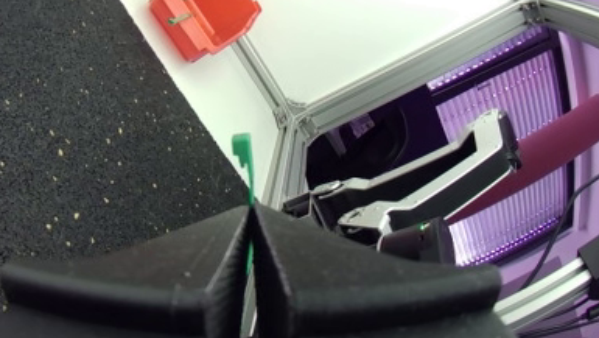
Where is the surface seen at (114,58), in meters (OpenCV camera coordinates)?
(-0.225, -0.132, 0.372)

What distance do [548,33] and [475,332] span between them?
3.215 m

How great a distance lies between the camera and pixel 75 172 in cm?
27.3

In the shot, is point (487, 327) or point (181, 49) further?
point (181, 49)

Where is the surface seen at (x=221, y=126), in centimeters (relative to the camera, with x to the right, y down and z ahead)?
(-13.5, -7.2, 59.9)

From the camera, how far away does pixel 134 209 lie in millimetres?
329

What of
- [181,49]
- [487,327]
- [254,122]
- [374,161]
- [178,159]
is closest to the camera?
[487,327]

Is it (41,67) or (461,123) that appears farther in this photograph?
(461,123)

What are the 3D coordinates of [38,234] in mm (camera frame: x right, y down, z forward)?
(-197, 59, 215)

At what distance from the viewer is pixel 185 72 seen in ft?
1.811

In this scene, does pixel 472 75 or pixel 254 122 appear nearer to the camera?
pixel 254 122

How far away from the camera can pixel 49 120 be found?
25.8cm

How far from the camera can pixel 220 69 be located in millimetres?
692

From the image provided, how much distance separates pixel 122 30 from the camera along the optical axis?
40.3 cm

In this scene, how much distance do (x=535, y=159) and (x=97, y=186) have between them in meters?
2.676

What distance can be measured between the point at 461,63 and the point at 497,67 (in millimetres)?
2117

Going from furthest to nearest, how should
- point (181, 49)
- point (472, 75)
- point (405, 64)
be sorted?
1. point (472, 75)
2. point (405, 64)
3. point (181, 49)

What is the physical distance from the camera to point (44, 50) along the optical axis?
0.883 feet

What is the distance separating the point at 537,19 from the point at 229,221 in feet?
3.128

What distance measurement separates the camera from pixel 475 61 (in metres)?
2.595

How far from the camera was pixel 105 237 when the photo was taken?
28.0 cm

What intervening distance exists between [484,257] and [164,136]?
4069 mm

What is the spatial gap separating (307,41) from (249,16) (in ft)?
0.703
